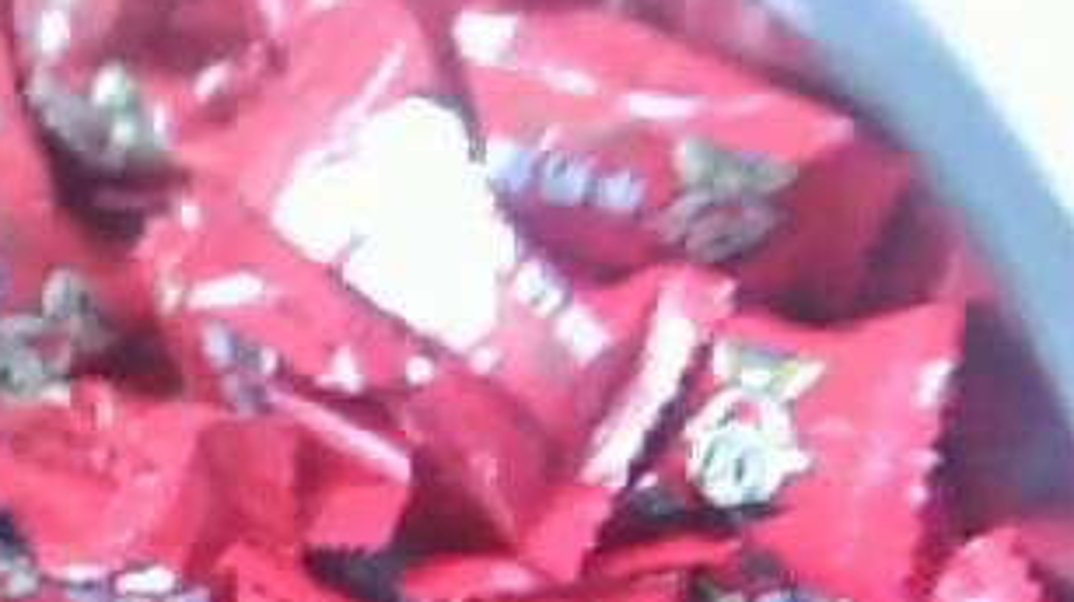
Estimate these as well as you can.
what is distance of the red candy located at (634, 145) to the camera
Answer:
14.5 centimetres
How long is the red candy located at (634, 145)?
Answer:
3.8 centimetres
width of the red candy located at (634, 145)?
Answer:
2.1 centimetres
